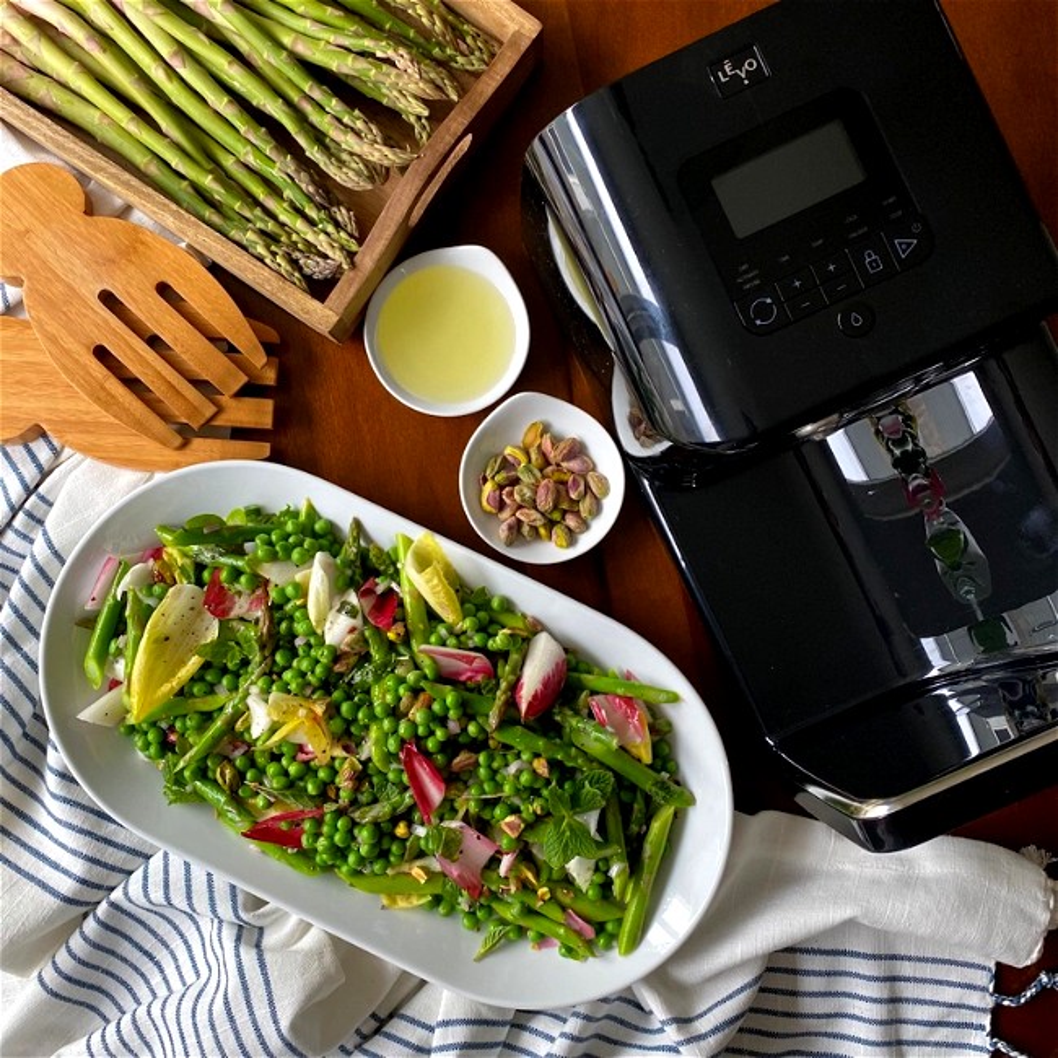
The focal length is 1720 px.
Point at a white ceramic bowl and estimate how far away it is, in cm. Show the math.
Location: (446, 334)
Endpoints: (441, 249), (451, 415)
Apparent span = √((451 − 441)² + (415 − 249)²) = 166 px
Physical span ≈ 9.2 cm
Distance from the camera = focal length × physical span / apparent span = 1720 × 9.2 / 166 = 95.3 cm
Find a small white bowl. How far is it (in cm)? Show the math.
Location: (513, 433)
Endpoints: (511, 397), (572, 557)
Apparent span = √((572 − 511)² + (557 − 397)²) = 171 px
Physical span ≈ 9.4 cm
Distance from the camera = focal length × physical span / apparent span = 1720 × 9.4 / 171 = 94.5 cm
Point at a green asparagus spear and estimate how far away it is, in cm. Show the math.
Location: (645, 879)
Endpoints: (622, 954), (666, 804)
Apparent span = √((666 − 622)² + (954 − 804)²) = 156 px
Physical span ≈ 8.3 cm
Distance from the camera = focal length × physical span / apparent span = 1720 × 8.3 / 156 = 91.5 cm
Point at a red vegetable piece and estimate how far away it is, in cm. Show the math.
Location: (541, 676)
Endpoints: (529, 718), (550, 635)
Apparent span = √((550 − 529)² + (718 − 635)²) = 86 px
Physical span ≈ 4.5 cm
Distance from the camera = focal length × physical span / apparent span = 1720 × 4.5 / 86 = 90.0 cm
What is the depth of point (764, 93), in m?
0.776
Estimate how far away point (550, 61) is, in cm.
96.7
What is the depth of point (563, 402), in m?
0.951
